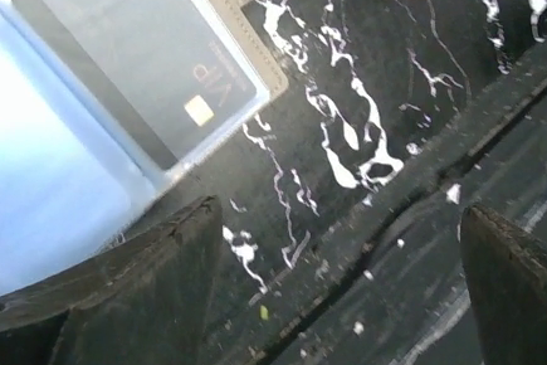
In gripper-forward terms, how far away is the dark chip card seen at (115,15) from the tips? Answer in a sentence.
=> The fingertips would draw even with the dark chip card seen at (115,15) after a forward move of 0.089 meters.
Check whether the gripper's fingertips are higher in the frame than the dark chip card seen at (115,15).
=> No.
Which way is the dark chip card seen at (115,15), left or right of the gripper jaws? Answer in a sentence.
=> The dark chip card seen at (115,15) lies to the gripper's left.
